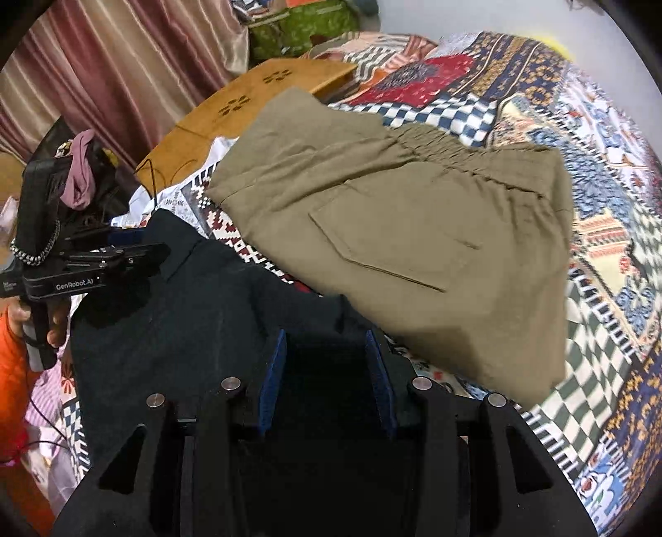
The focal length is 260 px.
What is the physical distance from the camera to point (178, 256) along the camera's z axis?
19.2cm

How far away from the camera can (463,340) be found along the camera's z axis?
0.341ft

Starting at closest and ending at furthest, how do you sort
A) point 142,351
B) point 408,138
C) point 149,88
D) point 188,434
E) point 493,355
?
point 188,434 < point 493,355 < point 142,351 < point 408,138 < point 149,88

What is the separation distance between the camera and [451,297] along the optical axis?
0.379 feet

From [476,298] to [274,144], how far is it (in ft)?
0.741

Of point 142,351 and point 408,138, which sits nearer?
point 142,351

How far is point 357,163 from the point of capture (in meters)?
0.198

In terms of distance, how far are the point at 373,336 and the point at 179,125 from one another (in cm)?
68.6

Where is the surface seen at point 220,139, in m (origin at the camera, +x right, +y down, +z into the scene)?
(-0.120, -0.158, 0.252)

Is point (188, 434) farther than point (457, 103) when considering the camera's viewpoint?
No

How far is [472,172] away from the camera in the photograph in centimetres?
15.6

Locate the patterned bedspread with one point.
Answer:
(600,248)

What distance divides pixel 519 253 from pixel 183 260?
0.785 ft

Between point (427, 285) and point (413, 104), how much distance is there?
254mm

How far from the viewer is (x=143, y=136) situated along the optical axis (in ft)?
3.171

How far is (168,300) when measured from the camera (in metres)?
0.176

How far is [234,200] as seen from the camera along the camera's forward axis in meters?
0.214

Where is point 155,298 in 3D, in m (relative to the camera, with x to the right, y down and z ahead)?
(-0.141, 0.019, 0.182)
